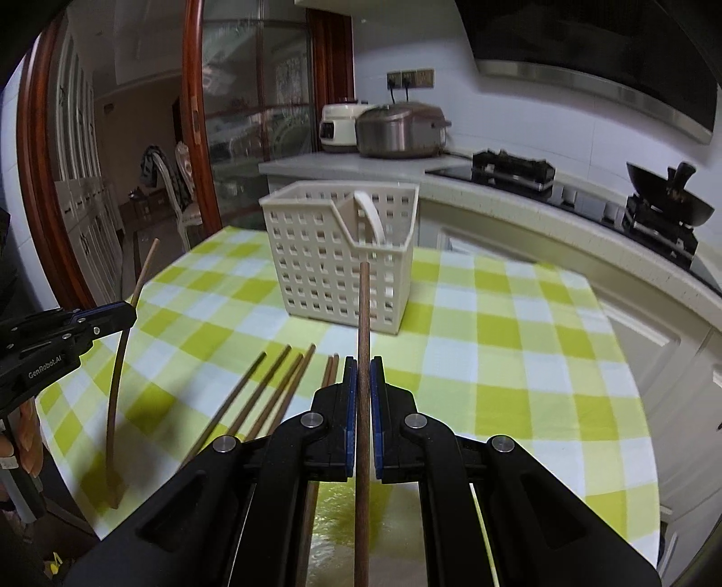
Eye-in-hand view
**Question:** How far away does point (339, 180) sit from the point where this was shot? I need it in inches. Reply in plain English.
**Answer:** Point (339, 180) sits about 29.3 in away.

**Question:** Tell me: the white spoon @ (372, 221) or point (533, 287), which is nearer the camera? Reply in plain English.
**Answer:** The nearer one is the white spoon @ (372, 221).

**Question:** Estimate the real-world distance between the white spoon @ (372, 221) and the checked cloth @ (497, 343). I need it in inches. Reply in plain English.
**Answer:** 7.7 in

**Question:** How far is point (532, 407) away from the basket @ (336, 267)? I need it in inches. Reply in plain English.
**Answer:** 9.5 in or so.

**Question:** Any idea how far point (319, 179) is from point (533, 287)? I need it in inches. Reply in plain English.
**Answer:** Close to 27.2 in.

